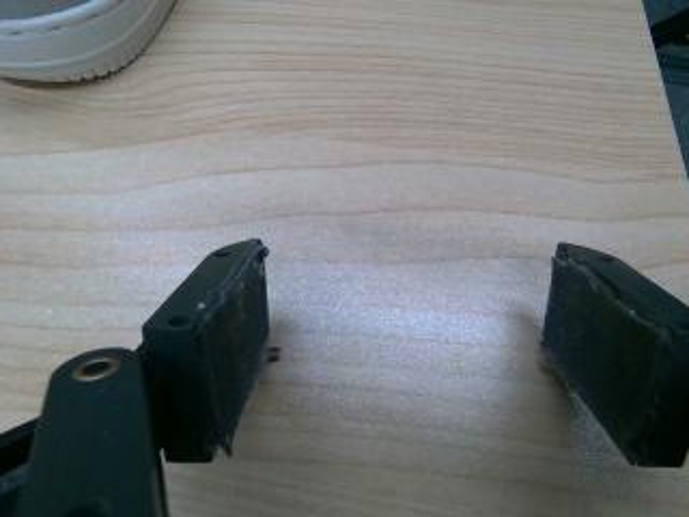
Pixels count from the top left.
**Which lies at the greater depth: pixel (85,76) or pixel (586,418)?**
pixel (85,76)

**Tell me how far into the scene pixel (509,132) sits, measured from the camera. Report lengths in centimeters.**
about 13.5 centimeters

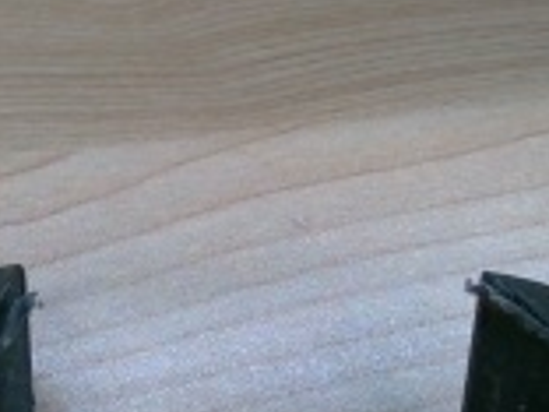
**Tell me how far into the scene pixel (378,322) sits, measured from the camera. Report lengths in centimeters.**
about 12.3 centimeters

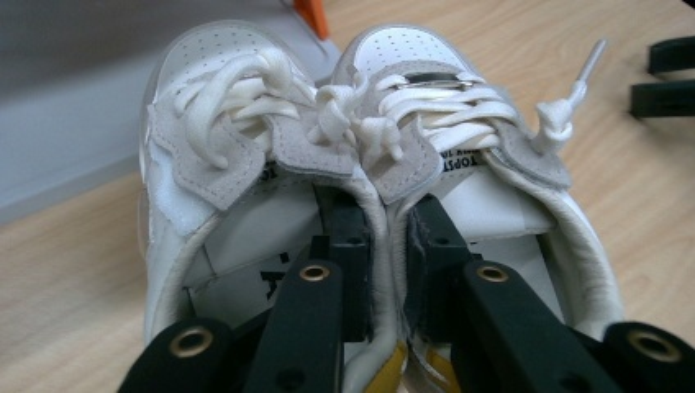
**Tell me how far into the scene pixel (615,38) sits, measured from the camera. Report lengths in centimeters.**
about 30.4 centimeters

